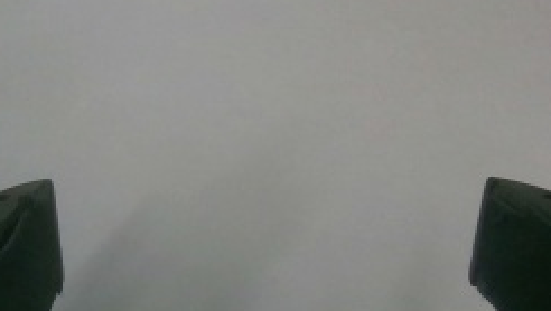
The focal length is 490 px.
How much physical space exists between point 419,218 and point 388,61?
61 mm

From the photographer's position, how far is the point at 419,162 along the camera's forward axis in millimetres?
174

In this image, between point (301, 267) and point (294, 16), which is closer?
point (301, 267)

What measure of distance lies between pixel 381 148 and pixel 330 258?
45 mm

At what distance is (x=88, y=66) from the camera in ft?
0.482

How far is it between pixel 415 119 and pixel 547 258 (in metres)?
0.105

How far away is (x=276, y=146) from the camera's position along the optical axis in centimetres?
15.8

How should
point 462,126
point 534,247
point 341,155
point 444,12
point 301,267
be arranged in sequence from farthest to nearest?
point 444,12 > point 462,126 > point 341,155 > point 301,267 > point 534,247

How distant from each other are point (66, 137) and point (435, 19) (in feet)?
0.501

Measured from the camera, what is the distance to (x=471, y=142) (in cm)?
18.6

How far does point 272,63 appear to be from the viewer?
0.171 meters

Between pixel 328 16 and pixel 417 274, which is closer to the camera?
pixel 417 274

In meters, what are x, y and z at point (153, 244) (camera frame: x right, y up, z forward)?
(-0.034, -0.025, 0.131)

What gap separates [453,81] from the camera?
196mm

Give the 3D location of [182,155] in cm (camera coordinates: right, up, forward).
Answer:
(-2.8, 0.0, 14.5)

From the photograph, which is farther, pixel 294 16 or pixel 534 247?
pixel 294 16

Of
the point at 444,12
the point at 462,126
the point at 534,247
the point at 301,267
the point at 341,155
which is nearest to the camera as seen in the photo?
the point at 534,247

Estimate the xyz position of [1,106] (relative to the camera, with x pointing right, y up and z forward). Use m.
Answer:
(-0.079, 0.014, 0.132)

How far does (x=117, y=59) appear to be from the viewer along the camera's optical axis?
0.151m

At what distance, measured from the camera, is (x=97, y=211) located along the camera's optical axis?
13.0 centimetres

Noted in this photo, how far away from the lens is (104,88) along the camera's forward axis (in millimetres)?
146

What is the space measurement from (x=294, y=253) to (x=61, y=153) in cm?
7.4

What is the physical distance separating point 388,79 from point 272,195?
6.8 cm
